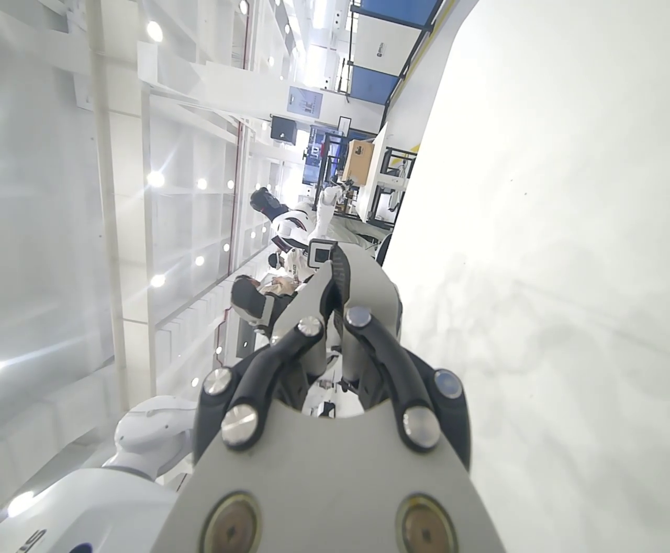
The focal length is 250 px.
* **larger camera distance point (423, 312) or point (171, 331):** point (171, 331)
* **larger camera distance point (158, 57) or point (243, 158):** point (243, 158)
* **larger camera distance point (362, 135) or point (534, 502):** point (362, 135)
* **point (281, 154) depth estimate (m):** 4.94
